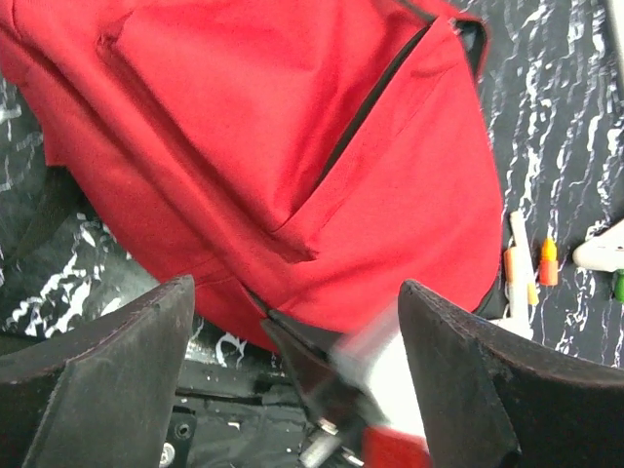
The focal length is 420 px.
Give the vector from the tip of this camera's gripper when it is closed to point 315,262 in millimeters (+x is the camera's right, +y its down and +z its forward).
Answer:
(9, 2, 158)

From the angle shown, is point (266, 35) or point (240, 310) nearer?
point (266, 35)

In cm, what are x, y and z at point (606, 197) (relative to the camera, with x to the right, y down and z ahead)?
(43.2, -5.4, 62.5)

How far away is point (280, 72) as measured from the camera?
0.843ft

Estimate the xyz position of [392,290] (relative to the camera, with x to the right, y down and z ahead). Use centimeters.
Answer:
(6.7, 4.7, 35.3)

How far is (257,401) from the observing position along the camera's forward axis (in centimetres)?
38.1

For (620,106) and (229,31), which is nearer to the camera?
(229,31)

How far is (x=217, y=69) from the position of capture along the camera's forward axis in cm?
23.7

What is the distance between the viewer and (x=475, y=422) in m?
0.085

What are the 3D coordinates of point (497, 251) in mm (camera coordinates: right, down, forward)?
(172, 16, 394)

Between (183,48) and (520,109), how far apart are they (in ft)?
1.476

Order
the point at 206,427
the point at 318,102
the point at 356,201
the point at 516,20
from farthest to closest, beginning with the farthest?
the point at 516,20
the point at 206,427
the point at 356,201
the point at 318,102

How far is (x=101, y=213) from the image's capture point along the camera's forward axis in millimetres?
271

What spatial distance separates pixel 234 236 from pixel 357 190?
10.1 cm

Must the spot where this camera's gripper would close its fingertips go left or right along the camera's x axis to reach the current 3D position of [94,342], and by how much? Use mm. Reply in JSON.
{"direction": "left", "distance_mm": 38}

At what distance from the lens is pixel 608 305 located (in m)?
0.636

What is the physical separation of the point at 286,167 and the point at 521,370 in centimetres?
20.3

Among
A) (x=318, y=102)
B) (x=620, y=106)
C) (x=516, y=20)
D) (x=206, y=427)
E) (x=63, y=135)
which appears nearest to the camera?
(x=63, y=135)

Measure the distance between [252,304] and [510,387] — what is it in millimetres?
239

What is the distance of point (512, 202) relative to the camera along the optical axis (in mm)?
529

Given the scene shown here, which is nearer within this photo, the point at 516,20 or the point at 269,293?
the point at 269,293

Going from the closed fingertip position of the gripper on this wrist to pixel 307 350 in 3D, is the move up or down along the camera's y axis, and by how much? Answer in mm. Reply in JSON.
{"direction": "down", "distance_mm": 52}

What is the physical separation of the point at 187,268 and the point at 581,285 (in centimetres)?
56.4

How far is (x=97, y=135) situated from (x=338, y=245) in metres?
0.174

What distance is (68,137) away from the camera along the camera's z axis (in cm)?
23.3

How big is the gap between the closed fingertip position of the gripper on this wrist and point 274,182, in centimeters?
11.5

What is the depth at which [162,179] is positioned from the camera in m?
0.241
